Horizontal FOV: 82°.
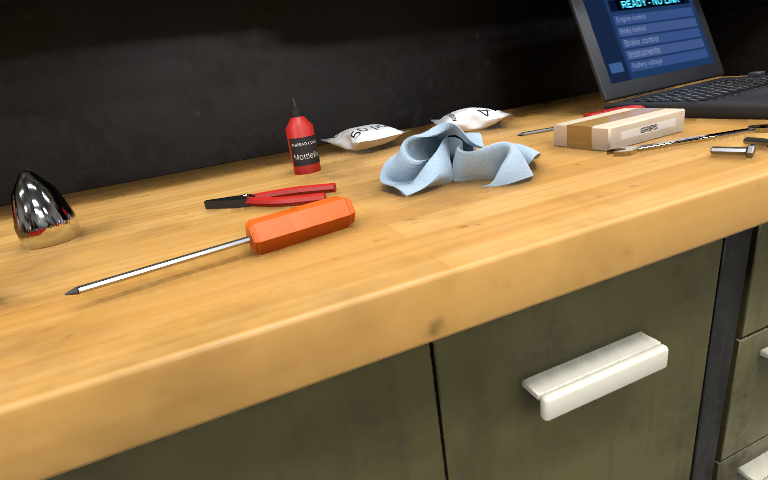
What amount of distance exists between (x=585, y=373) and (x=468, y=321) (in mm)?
179

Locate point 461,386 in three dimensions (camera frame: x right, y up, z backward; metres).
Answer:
(0.069, -0.130, -0.393)

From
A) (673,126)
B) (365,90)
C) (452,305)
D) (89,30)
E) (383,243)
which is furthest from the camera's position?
(365,90)

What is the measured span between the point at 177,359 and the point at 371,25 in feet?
2.818

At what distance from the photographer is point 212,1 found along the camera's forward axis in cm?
81.1

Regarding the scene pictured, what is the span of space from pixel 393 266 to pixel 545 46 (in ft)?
3.286

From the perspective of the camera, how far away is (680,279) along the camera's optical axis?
18.25 inches

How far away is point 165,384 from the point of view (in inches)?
9.58

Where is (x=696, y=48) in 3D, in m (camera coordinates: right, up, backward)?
(0.628, 0.385, -0.891)

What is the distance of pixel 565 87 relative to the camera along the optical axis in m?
1.145

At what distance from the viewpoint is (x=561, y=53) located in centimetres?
111.2

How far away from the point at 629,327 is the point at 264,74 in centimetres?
76.9

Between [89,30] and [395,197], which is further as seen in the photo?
[89,30]

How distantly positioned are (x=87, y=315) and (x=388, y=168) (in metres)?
0.328

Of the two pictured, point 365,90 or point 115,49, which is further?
point 365,90

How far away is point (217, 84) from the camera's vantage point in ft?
2.797

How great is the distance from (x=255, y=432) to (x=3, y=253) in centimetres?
38.0

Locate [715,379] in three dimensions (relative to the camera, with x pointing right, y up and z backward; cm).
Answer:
(40.7, -17.1, -54.4)

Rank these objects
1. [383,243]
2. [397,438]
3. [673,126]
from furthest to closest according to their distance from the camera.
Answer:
[673,126] → [397,438] → [383,243]

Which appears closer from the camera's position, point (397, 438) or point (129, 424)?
point (129, 424)

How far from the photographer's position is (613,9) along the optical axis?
2.677ft

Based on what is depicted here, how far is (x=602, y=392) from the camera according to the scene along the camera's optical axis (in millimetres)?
414

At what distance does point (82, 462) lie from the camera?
0.239 m
